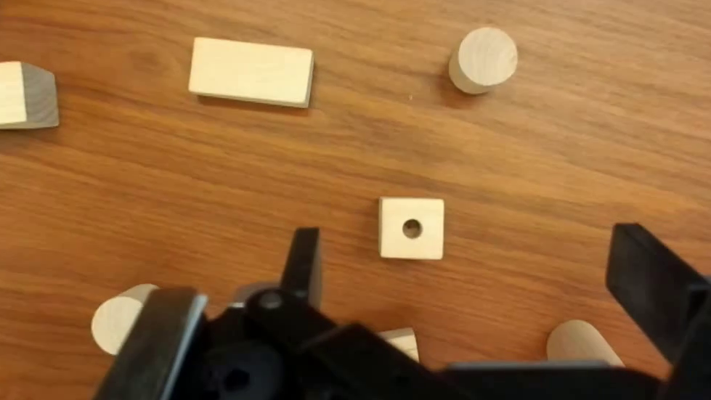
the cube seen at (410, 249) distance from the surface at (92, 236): 17.2 centimeters
